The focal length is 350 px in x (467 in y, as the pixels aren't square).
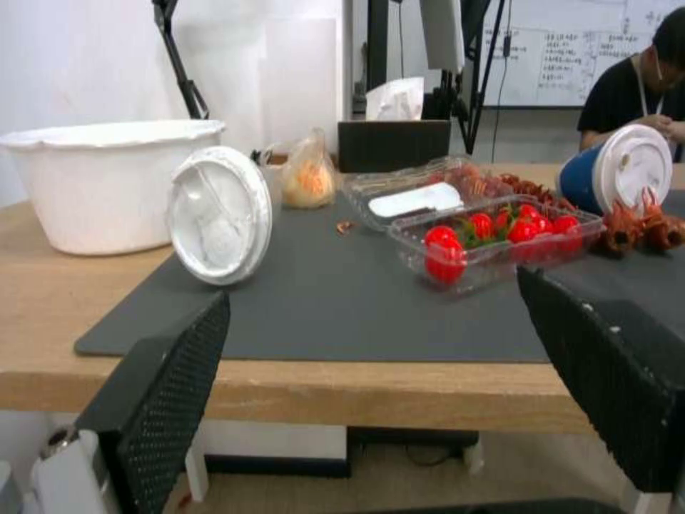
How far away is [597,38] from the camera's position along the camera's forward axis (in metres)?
2.29

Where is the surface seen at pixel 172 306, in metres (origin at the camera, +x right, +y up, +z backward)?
(-0.138, -0.028, -0.285)

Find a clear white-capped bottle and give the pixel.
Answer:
[219,215]

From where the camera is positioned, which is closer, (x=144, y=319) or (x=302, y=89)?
(x=144, y=319)

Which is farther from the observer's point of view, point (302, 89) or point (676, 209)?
point (302, 89)

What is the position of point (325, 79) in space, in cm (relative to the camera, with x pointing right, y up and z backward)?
(-3.4, 29.5, -75.2)

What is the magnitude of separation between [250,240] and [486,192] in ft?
1.03

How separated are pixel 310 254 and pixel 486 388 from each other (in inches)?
8.37

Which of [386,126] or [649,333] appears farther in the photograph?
[386,126]

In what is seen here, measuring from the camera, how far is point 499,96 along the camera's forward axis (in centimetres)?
244.3

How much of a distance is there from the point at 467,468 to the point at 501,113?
7.126 feet

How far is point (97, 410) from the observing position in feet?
0.23

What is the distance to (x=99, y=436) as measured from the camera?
0.213 feet

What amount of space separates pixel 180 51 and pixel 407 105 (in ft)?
1.73

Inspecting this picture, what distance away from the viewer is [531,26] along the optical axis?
2.29 m

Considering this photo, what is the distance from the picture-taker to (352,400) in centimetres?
20.6

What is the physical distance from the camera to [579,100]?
95.22 inches

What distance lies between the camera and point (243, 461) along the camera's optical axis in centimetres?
113.6
